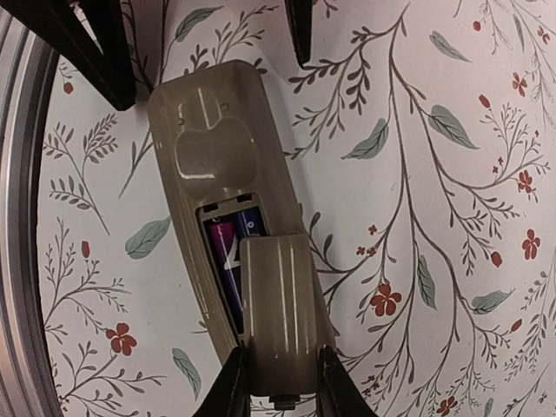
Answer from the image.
<question>Find the depth of the tan cover at (278,304). [cm]</question>
<answer>Around 9.3 cm.</answer>
<question>Which is farther away in this picture, the point at (276,343) or the point at (286,89)?</question>
<answer>The point at (286,89).</answer>
<question>If you stretched a string from the batteries at (228,252) straight to the tan cover at (278,304), how long would it be in cm?</question>
<answer>Around 2.6 cm.</answer>
